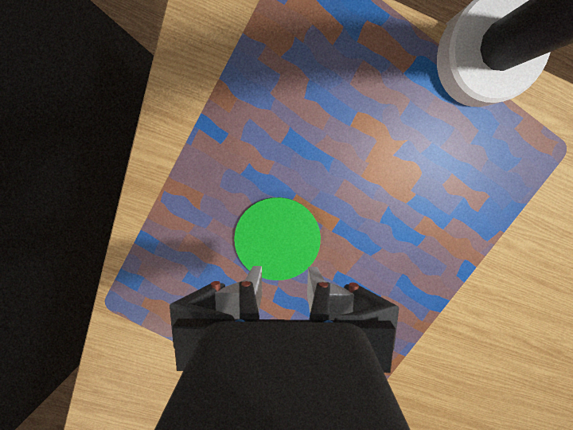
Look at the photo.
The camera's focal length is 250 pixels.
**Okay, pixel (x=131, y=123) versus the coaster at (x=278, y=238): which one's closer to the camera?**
The coaster at (x=278, y=238) is the nearer one.

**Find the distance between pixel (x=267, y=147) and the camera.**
Roughly 23.9 cm.

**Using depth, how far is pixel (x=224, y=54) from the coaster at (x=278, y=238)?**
I get 17.8 cm.

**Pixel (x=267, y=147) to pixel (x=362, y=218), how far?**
Just about 12.0 cm.

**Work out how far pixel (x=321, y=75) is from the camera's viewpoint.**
22.7 cm from the camera.

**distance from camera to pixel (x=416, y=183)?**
Maybe 25.0 cm.

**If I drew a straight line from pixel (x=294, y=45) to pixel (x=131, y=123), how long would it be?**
That's roughly 77.1 cm.

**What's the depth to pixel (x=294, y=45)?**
Looks like 22.2 cm.

